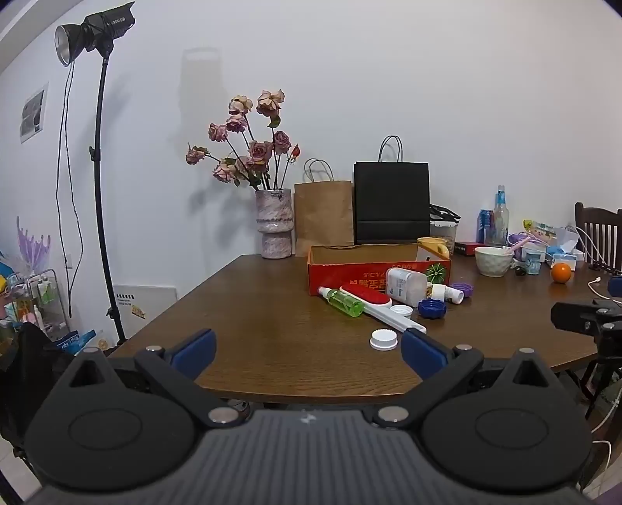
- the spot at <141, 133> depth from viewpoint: 107 centimeters
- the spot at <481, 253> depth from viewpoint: 70 centimeters
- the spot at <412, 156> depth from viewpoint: 99 centimeters
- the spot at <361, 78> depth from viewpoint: 94 centimeters
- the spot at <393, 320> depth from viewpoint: 46 centimeters
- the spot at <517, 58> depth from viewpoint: 81 centimeters
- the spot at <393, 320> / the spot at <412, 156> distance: 76 centimeters
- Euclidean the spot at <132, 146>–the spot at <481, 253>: 143 centimeters
